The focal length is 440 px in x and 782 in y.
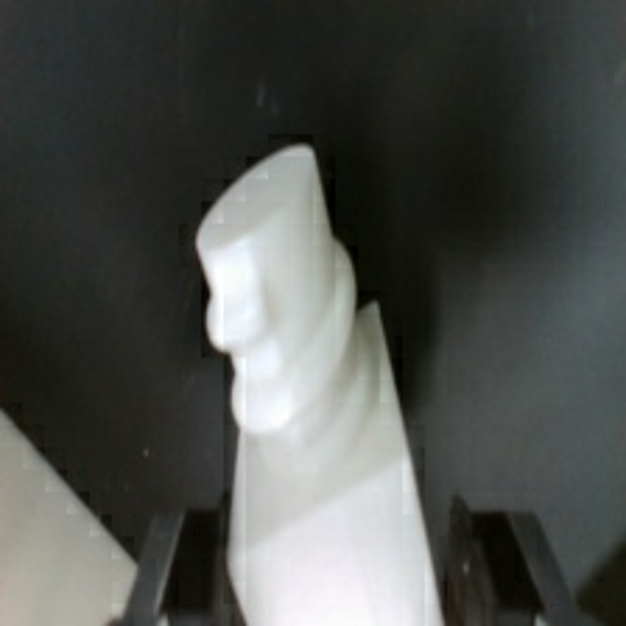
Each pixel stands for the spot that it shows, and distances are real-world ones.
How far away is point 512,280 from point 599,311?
20 millimetres

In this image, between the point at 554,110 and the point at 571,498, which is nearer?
the point at 554,110

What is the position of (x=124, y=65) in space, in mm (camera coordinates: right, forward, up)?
(-34, 78, 24)

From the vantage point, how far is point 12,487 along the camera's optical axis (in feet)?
0.289

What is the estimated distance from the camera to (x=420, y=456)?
4.07 inches

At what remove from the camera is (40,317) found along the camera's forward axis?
90 millimetres

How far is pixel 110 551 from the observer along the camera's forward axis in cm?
10.0

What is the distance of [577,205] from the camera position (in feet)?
0.293

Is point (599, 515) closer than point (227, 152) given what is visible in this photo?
No

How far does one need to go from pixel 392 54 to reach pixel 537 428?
6.0cm

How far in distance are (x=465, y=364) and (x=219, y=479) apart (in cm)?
5.8

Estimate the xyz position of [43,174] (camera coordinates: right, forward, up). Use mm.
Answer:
(-51, 83, 14)

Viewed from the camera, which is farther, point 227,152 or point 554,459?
point 554,459

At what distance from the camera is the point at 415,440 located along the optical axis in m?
0.102

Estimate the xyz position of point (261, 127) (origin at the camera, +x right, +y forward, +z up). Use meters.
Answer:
(-0.010, 0.082, 0.019)

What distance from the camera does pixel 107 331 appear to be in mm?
91

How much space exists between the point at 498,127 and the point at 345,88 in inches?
1.18

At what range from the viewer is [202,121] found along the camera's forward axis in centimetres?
8.2

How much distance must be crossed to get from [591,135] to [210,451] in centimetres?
8.7

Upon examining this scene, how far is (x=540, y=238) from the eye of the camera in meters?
0.091
